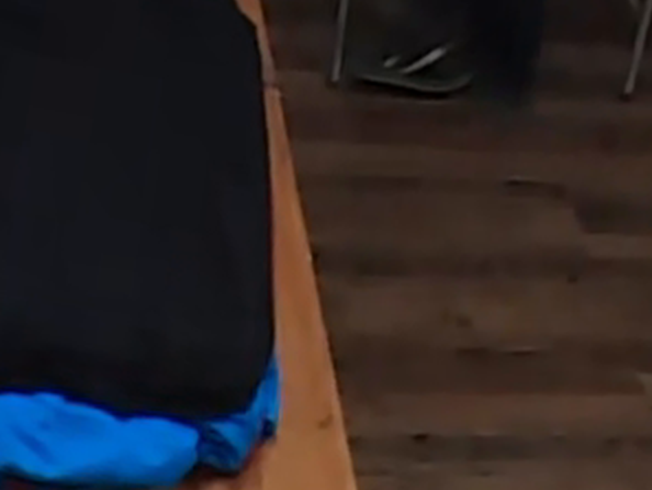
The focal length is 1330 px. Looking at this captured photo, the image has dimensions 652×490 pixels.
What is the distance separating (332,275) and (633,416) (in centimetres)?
51.6

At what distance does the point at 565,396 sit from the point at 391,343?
284 millimetres

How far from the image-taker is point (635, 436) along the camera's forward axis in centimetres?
206.1

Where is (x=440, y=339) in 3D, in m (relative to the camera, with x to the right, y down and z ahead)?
(0.179, 0.148, 2.101)

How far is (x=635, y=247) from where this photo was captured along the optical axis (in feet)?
7.81

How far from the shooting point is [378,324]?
6.829ft

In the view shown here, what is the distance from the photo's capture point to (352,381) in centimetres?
197.3

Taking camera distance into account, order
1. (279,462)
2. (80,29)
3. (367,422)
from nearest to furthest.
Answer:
(279,462) → (80,29) → (367,422)

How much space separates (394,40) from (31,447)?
184.3 cm

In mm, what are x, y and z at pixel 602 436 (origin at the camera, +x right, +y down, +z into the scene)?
(420, 290, 2041)

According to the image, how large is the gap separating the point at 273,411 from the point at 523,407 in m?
1.19

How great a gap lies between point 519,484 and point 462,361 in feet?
0.75

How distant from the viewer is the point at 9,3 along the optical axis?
1129 mm

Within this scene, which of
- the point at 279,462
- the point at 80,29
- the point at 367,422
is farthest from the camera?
the point at 367,422

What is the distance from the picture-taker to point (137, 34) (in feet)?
3.76

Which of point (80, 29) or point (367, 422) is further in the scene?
point (367, 422)

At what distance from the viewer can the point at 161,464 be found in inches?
32.57

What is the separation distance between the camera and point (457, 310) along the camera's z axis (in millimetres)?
2167

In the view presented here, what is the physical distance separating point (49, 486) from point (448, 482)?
1148 mm

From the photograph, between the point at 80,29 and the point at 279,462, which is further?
the point at 80,29

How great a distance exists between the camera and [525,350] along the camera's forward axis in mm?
2134

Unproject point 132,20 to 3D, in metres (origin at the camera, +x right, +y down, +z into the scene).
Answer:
(-0.169, -0.196, 1.153)
